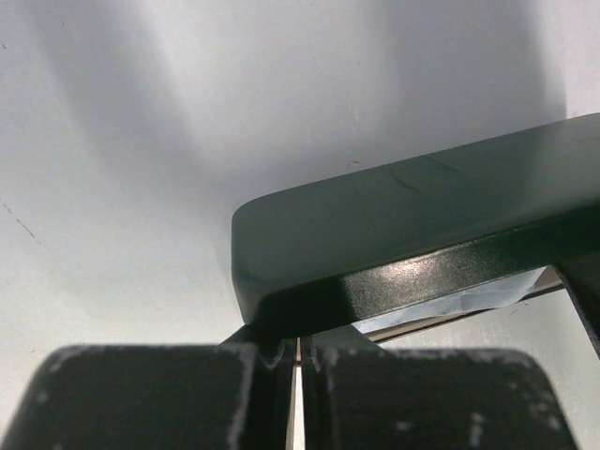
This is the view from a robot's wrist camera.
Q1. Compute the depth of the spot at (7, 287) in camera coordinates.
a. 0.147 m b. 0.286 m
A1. a

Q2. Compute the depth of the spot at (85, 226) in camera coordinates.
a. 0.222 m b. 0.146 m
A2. b

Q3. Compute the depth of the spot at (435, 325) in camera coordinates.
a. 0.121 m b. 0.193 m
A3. b

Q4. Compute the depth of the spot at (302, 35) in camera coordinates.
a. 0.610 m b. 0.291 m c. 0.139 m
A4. c

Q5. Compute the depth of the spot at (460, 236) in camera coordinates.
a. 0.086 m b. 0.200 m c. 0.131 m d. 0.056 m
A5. a

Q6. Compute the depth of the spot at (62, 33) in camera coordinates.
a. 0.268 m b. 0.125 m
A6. b

